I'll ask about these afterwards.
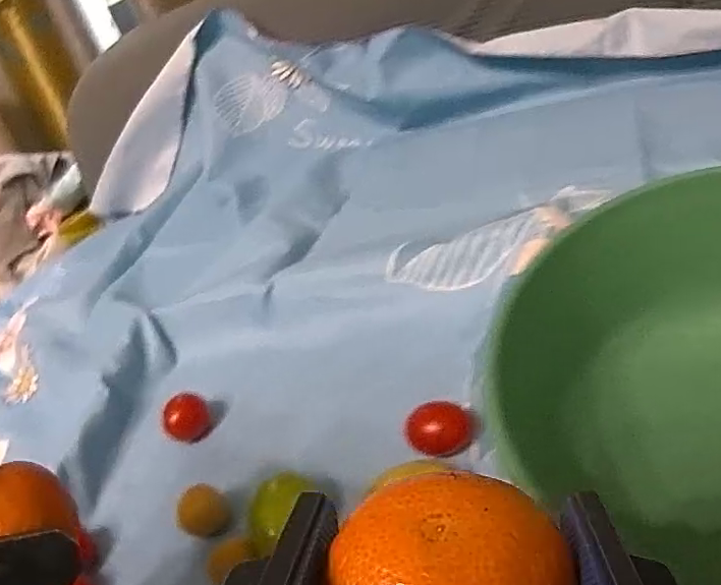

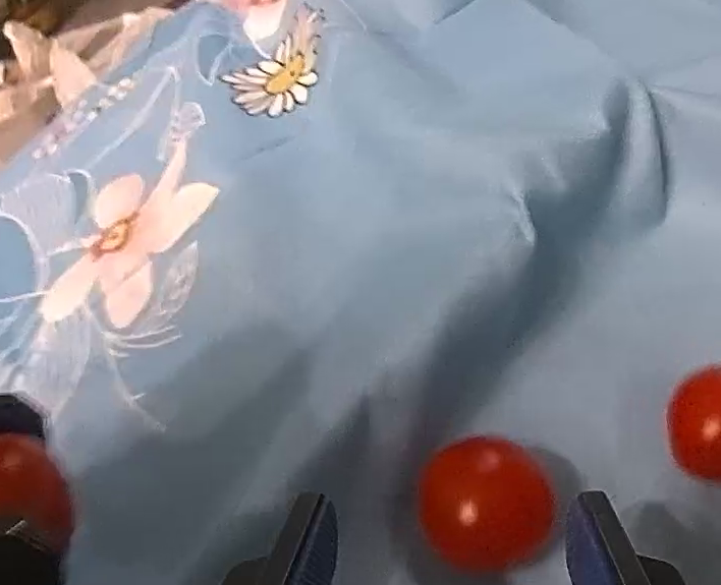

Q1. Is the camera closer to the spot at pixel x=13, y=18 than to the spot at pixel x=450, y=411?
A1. nope

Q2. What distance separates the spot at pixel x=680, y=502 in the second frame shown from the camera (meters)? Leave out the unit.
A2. 0.130

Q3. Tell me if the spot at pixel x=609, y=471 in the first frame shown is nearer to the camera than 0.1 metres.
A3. nope

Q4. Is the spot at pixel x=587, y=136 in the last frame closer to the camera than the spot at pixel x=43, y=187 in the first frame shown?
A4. yep

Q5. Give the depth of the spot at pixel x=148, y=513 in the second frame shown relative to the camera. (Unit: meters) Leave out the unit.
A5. 0.169

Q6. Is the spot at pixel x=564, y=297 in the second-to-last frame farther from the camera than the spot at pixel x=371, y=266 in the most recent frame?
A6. yep

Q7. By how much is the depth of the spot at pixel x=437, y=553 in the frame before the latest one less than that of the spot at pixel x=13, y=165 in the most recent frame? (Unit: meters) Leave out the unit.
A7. 0.247

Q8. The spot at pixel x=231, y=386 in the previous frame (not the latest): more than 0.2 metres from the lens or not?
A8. yep

